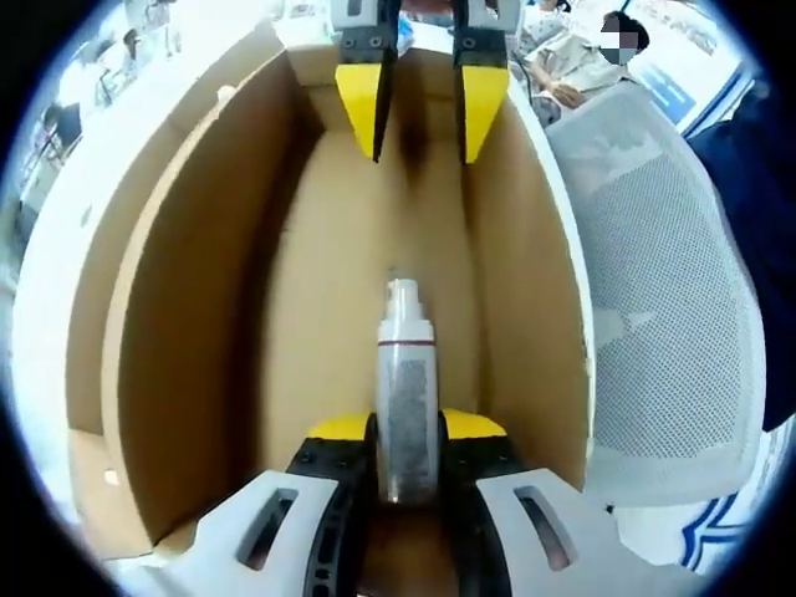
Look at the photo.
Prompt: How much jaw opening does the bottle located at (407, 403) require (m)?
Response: 0.026 m

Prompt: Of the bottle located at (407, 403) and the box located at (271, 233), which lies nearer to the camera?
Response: the bottle

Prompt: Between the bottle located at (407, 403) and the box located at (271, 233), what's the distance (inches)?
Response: 5.2 in

